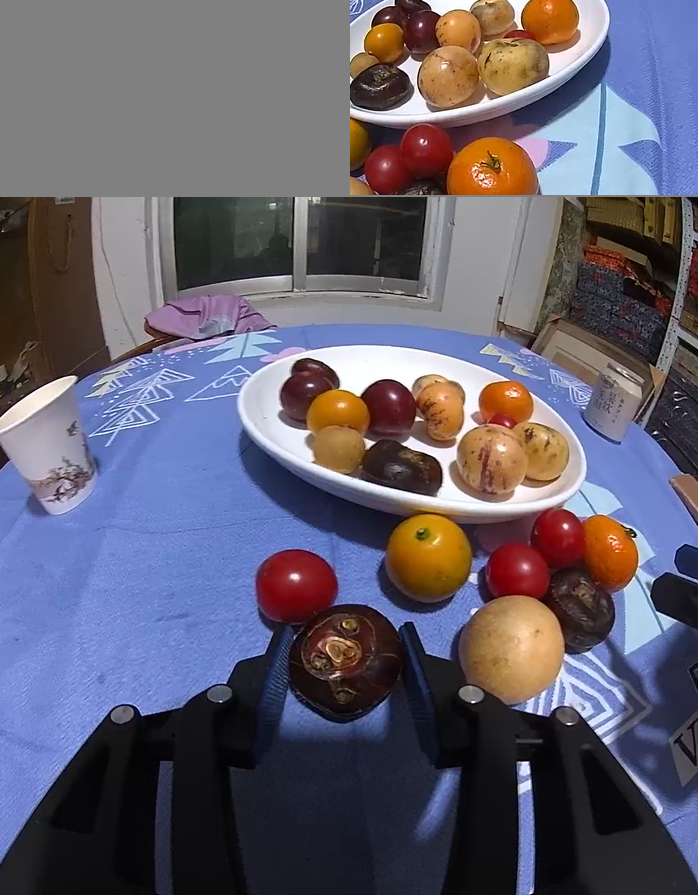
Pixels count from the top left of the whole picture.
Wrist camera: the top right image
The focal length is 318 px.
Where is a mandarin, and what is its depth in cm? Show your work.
Location: (492, 179)
Edge pixels: (447, 193), (535, 170)
Apparent size = √((535 - 447)² + (193 - 170)²) = 91 px
Physical size ≈ 4.4 cm
Distance = focal length × physical size / apparent size = 318 × 4.4 / 91 = 15.4 cm
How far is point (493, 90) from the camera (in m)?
0.20
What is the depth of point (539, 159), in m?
0.19
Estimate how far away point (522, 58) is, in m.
0.19
